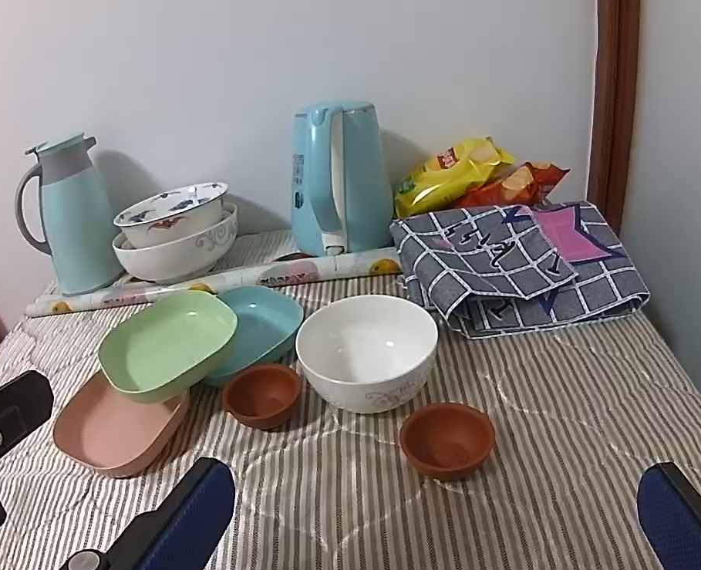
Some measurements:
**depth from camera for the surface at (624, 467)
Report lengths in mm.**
It's about 306 mm away.

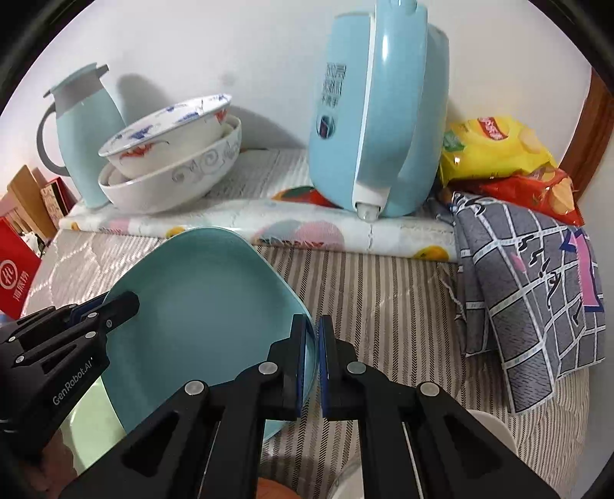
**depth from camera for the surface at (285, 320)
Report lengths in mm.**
It's about 134 mm away.

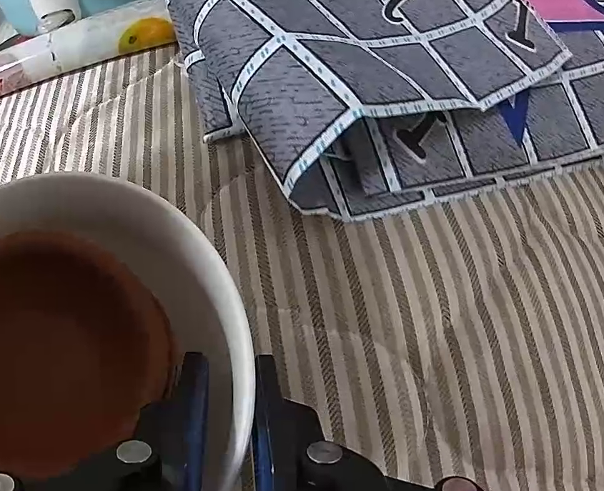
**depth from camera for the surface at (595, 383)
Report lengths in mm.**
It's about 142 mm away.

